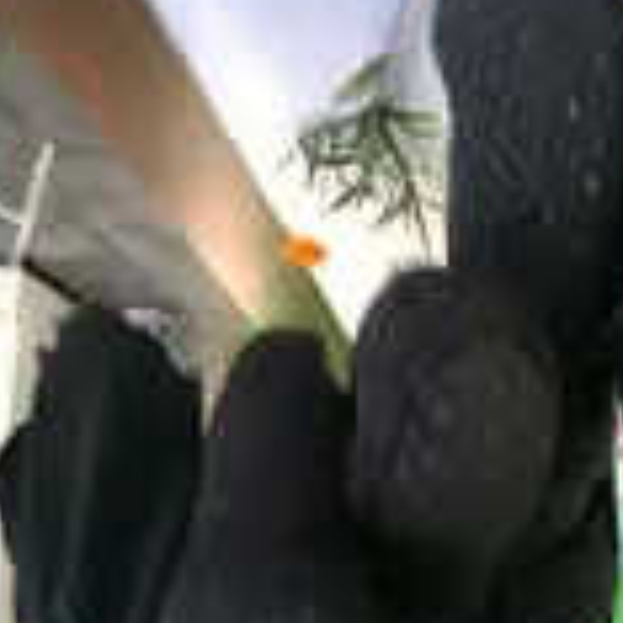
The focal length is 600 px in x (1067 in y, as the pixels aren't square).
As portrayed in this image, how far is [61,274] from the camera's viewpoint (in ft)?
9.657

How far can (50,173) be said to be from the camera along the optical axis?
2237 mm

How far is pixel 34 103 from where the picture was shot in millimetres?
1924

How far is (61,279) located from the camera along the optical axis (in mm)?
3031
